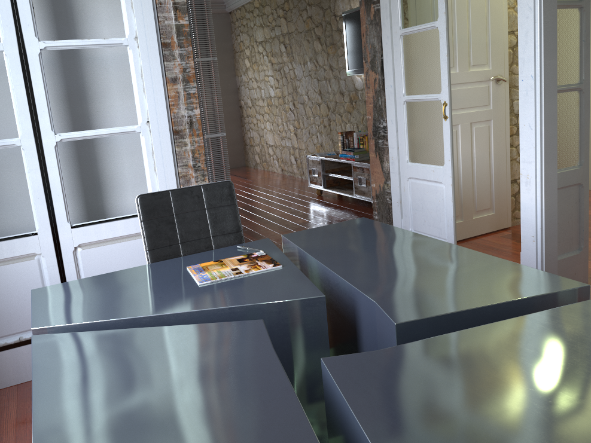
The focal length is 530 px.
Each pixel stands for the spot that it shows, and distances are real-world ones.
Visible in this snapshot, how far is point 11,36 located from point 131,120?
0.77m

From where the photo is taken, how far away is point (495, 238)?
4.19 metres

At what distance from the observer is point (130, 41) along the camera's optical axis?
2.57m

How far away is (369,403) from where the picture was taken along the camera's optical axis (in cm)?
107

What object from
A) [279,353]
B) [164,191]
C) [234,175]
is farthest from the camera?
[234,175]

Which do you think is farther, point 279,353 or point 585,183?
point 585,183

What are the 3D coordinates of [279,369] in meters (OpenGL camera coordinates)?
(-0.04, -0.34, -1.23)

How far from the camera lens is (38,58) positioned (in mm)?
2411

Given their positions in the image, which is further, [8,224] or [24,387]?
[8,224]

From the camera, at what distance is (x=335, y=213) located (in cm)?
554

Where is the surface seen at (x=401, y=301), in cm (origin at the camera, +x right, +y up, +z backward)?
(30, -23, -154)

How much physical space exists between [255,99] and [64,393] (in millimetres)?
8144

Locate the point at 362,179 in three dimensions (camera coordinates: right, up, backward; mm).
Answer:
(690, 434, -5467)

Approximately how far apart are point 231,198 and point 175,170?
1.95ft

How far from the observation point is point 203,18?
267 cm

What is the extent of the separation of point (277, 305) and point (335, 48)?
537 cm

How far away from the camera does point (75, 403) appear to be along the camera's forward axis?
3.83ft

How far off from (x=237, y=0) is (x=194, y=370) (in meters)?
8.47

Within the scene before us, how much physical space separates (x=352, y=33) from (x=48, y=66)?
12.4 ft

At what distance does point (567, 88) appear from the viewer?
279cm

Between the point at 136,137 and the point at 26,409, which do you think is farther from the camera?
the point at 136,137

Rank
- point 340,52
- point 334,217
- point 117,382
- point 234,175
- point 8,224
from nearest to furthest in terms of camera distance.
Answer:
point 117,382
point 8,224
point 334,217
point 340,52
point 234,175

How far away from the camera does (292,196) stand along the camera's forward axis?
21.6 ft
